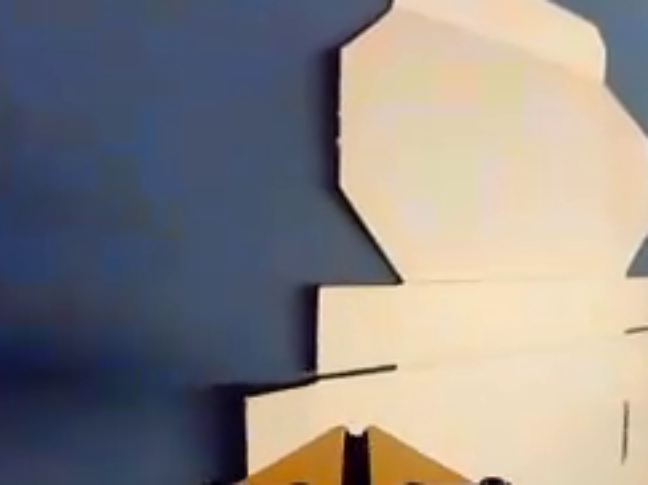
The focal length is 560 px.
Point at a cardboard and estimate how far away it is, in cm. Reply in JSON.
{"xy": [374, 326], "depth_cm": 23.9}
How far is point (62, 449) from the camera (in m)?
0.17
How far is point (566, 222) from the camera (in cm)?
31.8
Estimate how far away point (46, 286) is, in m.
0.17
